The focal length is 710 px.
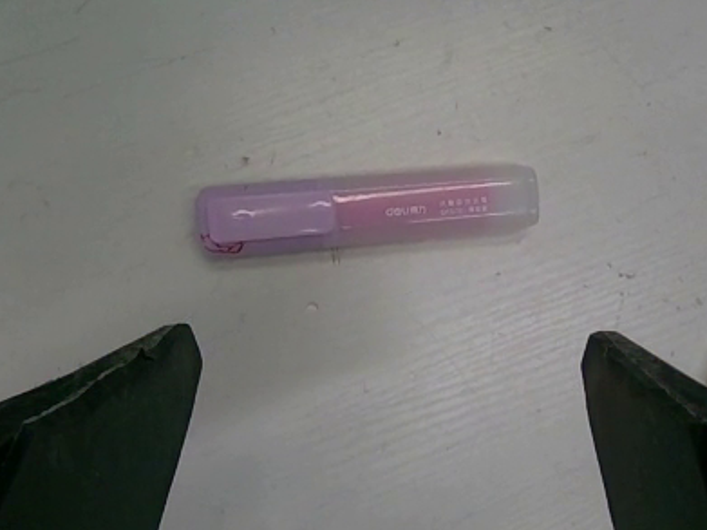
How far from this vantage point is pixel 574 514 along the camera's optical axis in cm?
26.8

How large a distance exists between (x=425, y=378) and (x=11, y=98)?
0.17 metres

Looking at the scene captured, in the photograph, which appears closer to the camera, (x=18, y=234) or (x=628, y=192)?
(x=18, y=234)

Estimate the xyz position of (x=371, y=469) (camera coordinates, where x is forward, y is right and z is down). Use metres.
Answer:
(0.258, 0.007, 0.074)

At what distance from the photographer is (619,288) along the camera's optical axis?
0.27 m

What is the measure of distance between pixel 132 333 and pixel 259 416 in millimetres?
52

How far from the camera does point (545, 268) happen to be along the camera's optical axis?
0.860 feet

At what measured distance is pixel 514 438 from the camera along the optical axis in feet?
0.87

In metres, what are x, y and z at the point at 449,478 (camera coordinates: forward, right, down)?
(0.262, 0.036, 0.079)

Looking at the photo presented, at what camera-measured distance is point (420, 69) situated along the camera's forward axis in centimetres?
25.4

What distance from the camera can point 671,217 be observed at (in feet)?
0.88

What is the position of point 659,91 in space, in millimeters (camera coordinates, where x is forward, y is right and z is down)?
(264, 118, -67)

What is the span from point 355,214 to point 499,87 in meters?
0.07

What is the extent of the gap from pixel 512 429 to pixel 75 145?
184 mm

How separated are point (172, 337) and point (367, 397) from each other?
12.6 centimetres

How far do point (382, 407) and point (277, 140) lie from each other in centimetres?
10.2

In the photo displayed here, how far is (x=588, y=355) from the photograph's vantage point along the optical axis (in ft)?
0.47

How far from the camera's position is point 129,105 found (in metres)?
0.24

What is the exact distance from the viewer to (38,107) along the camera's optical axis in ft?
0.79

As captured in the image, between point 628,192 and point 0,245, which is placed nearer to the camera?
point 0,245
